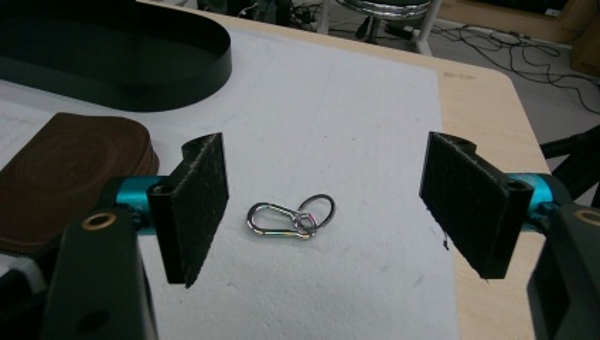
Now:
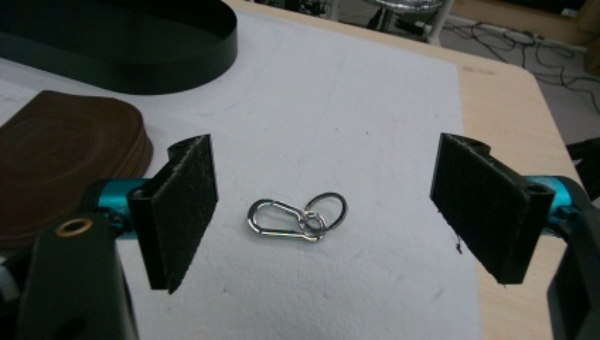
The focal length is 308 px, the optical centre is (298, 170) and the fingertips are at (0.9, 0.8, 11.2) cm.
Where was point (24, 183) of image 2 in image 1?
[48, 196]
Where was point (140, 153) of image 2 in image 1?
[148, 166]
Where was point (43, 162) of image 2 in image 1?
[63, 177]
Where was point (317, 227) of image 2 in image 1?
[309, 225]
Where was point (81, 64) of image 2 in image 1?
[89, 86]
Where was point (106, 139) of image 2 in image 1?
[118, 154]
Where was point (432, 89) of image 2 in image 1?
[414, 96]
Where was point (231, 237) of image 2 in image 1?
[232, 237]
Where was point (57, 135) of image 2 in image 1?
[73, 153]
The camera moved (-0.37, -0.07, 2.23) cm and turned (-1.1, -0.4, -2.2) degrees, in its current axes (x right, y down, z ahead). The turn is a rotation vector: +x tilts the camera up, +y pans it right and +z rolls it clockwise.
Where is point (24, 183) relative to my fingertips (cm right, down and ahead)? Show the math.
In image 1: (48, 196)
Lens distortion: small
With the camera's turn undone = (48, 196) rotated by (1.1, 0.4, 2.2) degrees = (51, 180)
Parallax in x = 51 - 24 = 27 px
Pixels from centre = 51 - 298 = -247 px
Depth = (focal length * move right - pixels from centre * move ahead) / parallax = (308 * (-0.37) - (-247) * 2.23) / 27 = (-113.96 - (-550.81)) / 27 = 436.85 / 27 = 16.2 cm
Right of the camera ~ -14.6 cm
Down from the camera ~ 0.7 cm
Offset = (right, down, depth) - fingertips = (-14.6, 0.7, 16.2) - (0.9, 0.8, 11.2) = (-15.5, -0.1, 5.0) cm
Would the fingertips close on that exact spot? no
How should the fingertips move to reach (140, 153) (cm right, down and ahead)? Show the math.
In image 1: (148, 166)
Lens distortion: small
With the camera's turn undone = (148, 166) rotated by (1.1, 0.4, 2.2) degrees = (151, 154)
Parallax in x = 151 - 140 = 11 px
Pixels from centre = 151 - 298 = -147 px
Depth = (focal length * move right - pixels from centre * move ahead) / parallax = (308 * (-0.37) - (-147) * 2.23) / 11 = (-113.96 - (-327.81)) / 11 = 213.85 / 11 = 19.4 cm
Right of the camera = (x - centre x) * depth / focal length = (140 - 298) * 19.4 / 308 = -10.0 cm
Down from the camera = (y - centre y) * depth / focal length = (153 - 170) * 19.4 / 308 = -1.1 cm
Offset = (right, down, depth) - fingertips = (-10.0, -1.1, 19.4) - (0.9, 0.8, 11.2) = (-10.9, -1.9, 8.2) cm
Would the fingertips close on that exact spot? no
